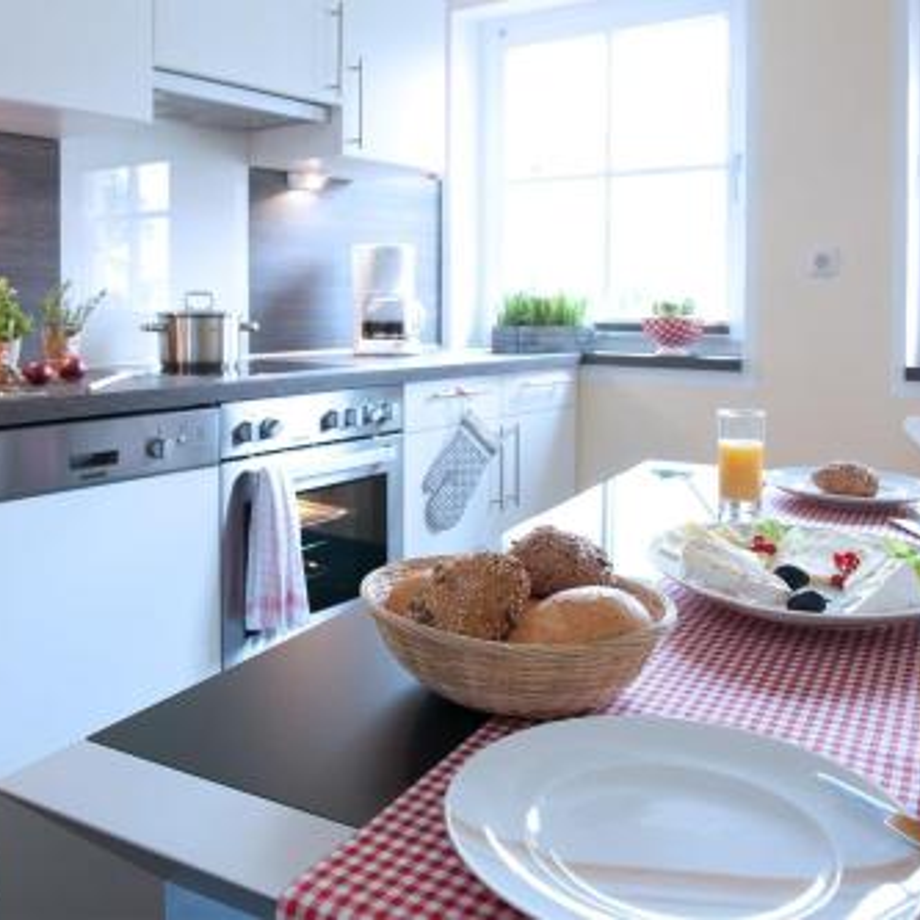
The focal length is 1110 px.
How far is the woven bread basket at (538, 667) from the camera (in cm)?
78.5
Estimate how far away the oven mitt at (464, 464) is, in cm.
320.5
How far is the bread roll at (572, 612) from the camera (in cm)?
79.5
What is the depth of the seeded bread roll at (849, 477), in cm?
159.3
